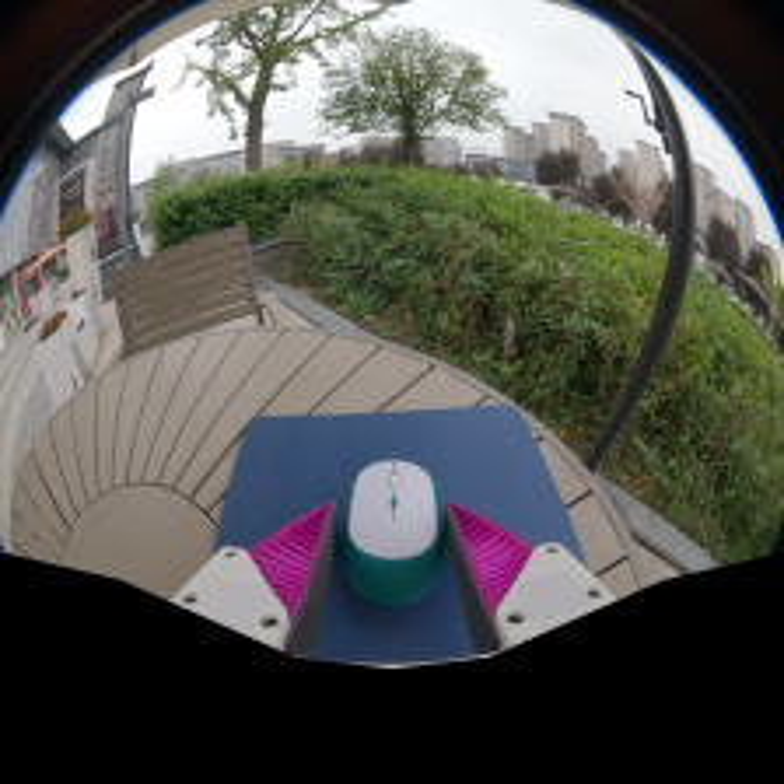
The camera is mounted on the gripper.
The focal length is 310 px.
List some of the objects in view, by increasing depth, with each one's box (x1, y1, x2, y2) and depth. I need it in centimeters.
blue mouse pad: [214, 406, 584, 665], 23.0 cm
brown slatted chair: [112, 224, 262, 357], 72.3 cm

